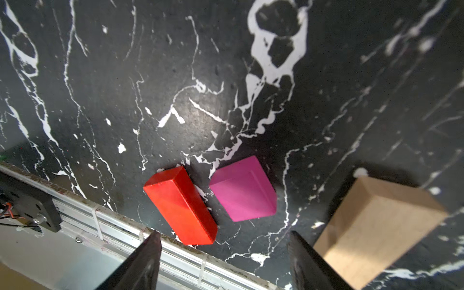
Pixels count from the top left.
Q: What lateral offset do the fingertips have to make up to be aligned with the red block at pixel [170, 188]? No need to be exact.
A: From here, 37 millimetres to the left.
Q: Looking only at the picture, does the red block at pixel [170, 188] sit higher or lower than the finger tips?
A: The red block at pixel [170, 188] is higher in the picture.
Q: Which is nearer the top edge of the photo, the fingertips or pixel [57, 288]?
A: The fingertips are closer to the top edge than pixel [57, 288].
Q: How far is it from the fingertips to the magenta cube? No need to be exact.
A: Estimated at 32 millimetres.
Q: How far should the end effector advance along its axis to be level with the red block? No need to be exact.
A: 21 millimetres or so.
